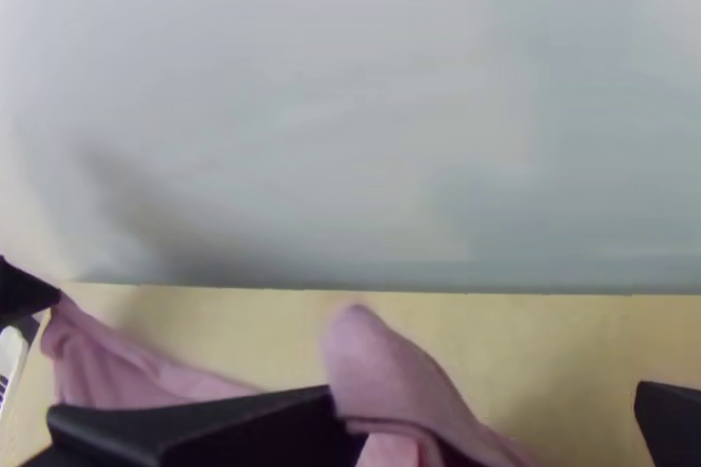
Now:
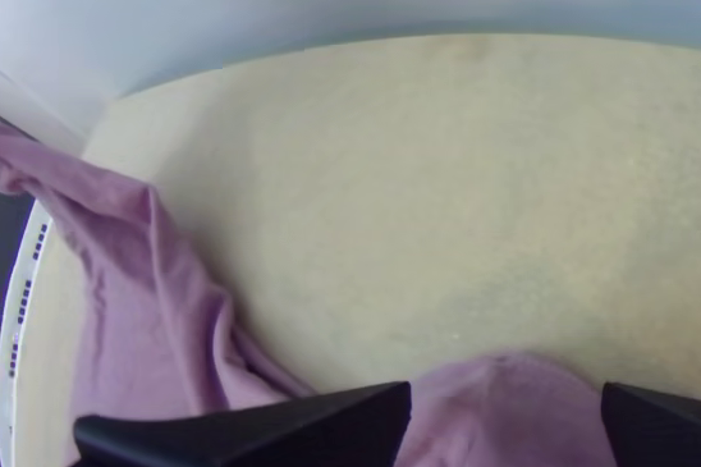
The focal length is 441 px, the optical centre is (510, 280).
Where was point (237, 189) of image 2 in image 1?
hidden
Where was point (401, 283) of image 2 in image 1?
out of view
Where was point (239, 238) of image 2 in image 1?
hidden
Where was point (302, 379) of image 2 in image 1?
out of view
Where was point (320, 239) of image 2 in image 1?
out of view
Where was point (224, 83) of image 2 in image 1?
[159, 306]
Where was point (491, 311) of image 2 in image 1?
out of view
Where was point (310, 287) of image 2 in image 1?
out of view
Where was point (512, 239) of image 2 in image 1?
out of view
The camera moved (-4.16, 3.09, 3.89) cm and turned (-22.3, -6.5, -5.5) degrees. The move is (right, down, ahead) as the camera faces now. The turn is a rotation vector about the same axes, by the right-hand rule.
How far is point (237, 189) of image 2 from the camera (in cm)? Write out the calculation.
Match in image 1: hidden, so can't triangulate
Estimated depth ≈ 21.8 cm
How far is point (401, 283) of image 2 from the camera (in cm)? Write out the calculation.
Match in image 1: out of view, so can't triangulate
Estimated depth ≈ 17.2 cm
